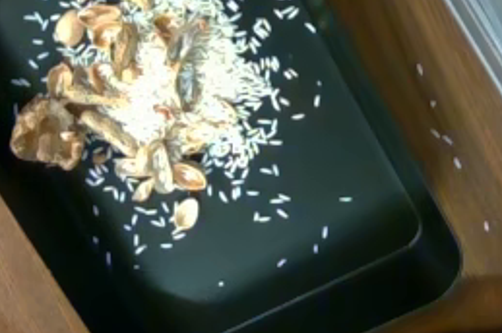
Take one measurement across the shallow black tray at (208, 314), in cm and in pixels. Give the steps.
Actual size ≈ 19.2 cm
Edges: (13, 208), (334, 28)
Apparent size = sqrt((334 - 13)^2 + (208 - 28)^2) = 368 px
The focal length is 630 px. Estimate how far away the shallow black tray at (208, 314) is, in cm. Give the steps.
Distance from the camera = focal length * actual size / apparent size = 630 * 19.2 / 368 = 32.9 cm
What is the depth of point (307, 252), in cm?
35.0
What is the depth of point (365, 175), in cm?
33.8
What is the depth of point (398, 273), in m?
0.34
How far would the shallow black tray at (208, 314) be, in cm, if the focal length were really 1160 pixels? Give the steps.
Distance from the camera = focal length * actual size / apparent size = 1160 * 19.2 / 368 = 60.5 cm
